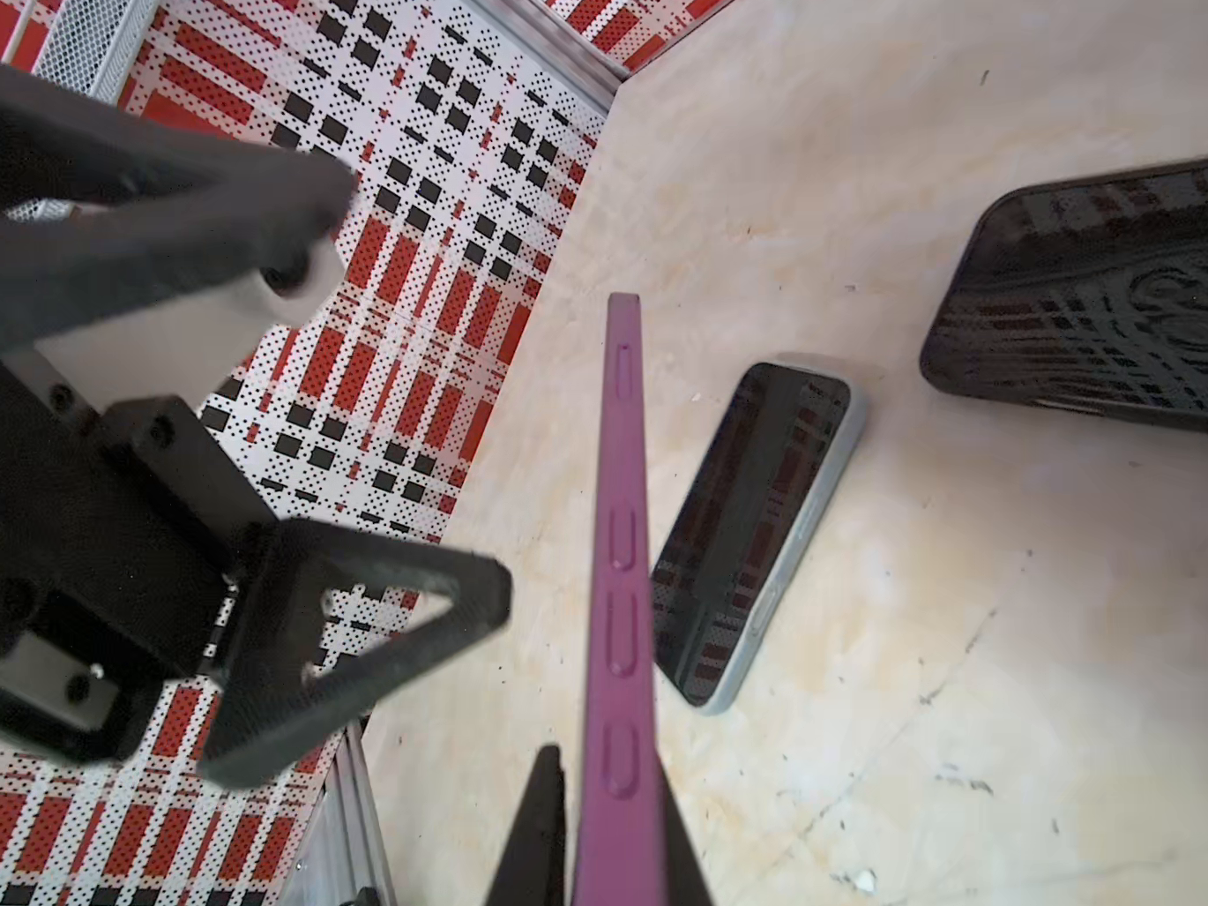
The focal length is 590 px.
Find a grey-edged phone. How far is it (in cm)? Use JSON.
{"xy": [749, 534], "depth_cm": 26.3}
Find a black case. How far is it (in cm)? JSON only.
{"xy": [1189, 313], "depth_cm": 16.2}
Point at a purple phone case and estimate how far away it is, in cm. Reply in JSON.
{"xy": [621, 571], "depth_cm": 7.9}
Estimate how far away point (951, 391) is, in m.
0.212
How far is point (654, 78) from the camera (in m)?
0.568
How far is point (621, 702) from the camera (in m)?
0.064
